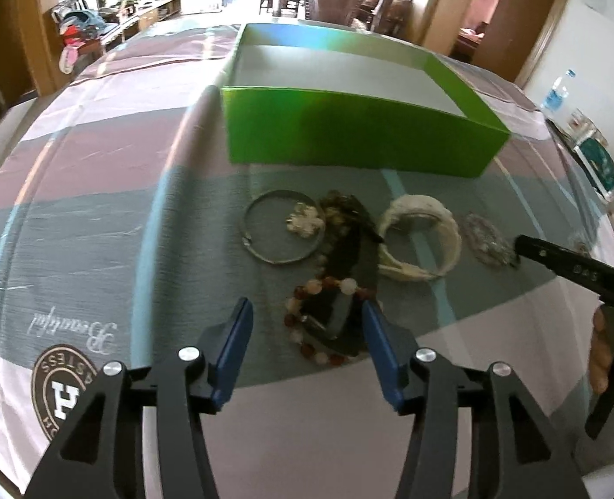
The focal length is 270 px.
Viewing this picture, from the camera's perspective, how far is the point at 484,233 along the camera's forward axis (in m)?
0.222

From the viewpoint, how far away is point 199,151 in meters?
0.204

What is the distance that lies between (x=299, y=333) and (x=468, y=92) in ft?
1.075

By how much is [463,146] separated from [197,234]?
24.7 centimetres

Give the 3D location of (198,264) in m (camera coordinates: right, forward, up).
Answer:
(-0.071, 0.166, -0.011)

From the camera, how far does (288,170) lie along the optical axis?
21.8cm

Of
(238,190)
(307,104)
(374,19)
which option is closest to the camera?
(307,104)

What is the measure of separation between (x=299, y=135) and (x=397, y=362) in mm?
173

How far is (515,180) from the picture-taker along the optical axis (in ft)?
0.945

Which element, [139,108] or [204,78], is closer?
[139,108]

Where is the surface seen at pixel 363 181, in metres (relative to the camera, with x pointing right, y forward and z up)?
(0.049, 0.225, 0.059)

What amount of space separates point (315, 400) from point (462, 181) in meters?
0.259

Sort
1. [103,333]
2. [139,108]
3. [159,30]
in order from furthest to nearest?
[159,30] → [139,108] → [103,333]

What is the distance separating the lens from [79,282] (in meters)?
0.142

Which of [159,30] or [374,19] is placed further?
[374,19]

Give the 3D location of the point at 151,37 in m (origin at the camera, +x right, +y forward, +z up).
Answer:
(-0.340, 0.369, 0.452)

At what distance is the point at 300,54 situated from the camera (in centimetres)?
29.1

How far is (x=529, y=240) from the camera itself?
0.178 metres

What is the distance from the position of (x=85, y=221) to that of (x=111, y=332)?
0.099 meters

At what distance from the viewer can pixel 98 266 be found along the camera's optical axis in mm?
151

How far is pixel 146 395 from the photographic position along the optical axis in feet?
0.205

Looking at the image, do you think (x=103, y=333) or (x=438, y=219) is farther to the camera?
(x=438, y=219)

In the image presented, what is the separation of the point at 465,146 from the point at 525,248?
113mm
